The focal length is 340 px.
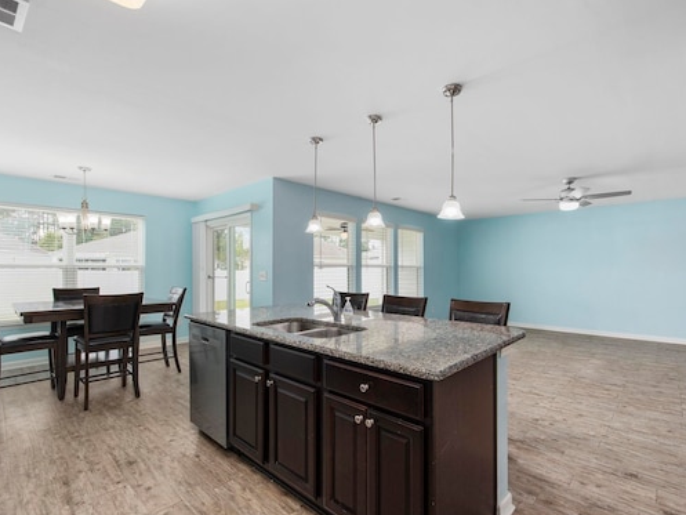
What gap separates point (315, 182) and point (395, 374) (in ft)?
12.1

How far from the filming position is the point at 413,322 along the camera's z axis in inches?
94.4

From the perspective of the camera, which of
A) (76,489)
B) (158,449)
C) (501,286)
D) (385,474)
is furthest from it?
(501,286)

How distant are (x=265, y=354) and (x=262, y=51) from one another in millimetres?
1715

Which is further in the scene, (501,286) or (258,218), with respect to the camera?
(501,286)

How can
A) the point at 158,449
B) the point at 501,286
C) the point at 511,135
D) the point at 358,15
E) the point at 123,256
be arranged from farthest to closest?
the point at 501,286 > the point at 123,256 > the point at 511,135 > the point at 158,449 > the point at 358,15

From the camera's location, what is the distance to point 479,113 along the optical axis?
2.66 metres

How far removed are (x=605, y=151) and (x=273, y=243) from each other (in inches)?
153

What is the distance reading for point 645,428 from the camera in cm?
254

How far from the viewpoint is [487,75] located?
2.12 metres

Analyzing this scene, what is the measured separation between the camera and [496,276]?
754 centimetres

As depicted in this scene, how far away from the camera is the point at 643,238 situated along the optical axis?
574 cm

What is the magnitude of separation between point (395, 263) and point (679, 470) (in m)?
4.86

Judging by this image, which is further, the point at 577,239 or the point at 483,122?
the point at 577,239

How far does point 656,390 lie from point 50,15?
221 inches

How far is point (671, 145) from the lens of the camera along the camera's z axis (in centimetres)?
316

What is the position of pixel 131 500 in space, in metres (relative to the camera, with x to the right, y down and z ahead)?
(-1.15, 1.35, 1.94)

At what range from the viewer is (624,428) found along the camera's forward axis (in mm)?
2548

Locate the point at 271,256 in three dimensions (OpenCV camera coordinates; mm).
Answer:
(-908, -7, 4559)

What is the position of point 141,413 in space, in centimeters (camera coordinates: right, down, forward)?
(-176, 138, 312)

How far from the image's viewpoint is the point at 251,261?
16.2ft

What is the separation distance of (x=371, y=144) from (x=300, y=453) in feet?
8.82
